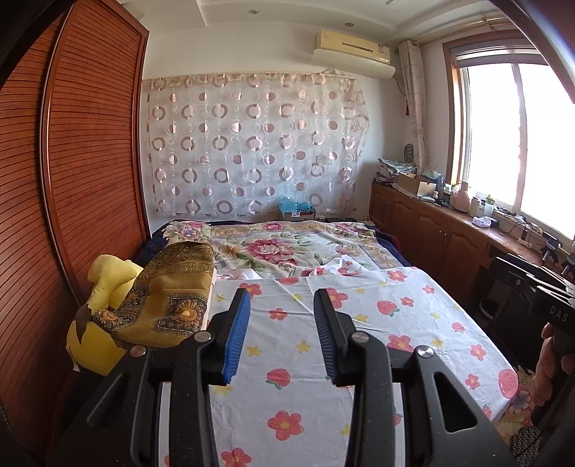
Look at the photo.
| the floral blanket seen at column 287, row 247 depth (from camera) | 125 centimetres |
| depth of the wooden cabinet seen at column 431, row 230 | 144 centimetres |
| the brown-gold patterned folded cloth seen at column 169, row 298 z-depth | 35 centimetres |
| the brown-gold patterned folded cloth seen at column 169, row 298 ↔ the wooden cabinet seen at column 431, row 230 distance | 175 centimetres |
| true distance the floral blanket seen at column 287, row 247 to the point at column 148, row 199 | 167 centimetres |
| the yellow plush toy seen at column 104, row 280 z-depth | 44 centimetres |
